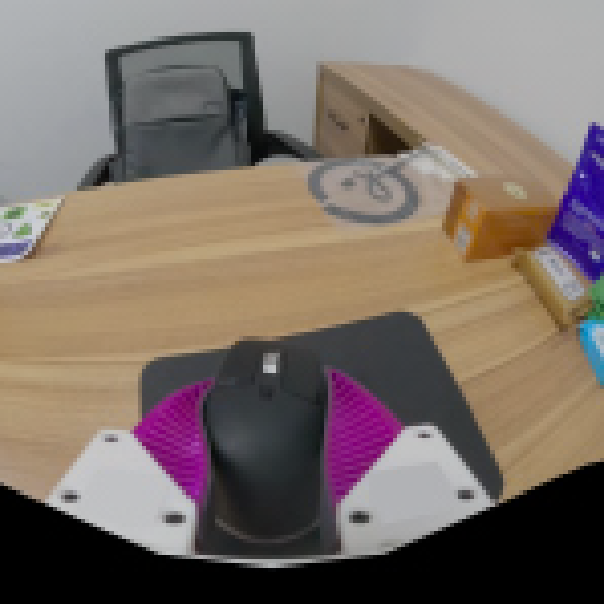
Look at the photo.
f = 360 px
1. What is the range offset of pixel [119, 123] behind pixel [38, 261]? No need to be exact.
From the camera, pixel [119, 123] is more distant than pixel [38, 261] by 359mm.
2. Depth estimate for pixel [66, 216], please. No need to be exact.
The camera depth at pixel [66, 216] is 396mm.
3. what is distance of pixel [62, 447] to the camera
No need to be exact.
The distance between the camera and pixel [62, 447] comes out to 213mm.
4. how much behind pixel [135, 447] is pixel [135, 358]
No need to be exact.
With pixel [135, 447] set to zero depth, pixel [135, 358] sits at 185mm.
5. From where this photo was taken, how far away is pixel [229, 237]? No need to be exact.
The estimated depth of pixel [229, 237] from the camera is 391mm.
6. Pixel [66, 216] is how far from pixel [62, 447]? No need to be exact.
The vector from pixel [62, 447] to pixel [66, 216] has a length of 324mm.
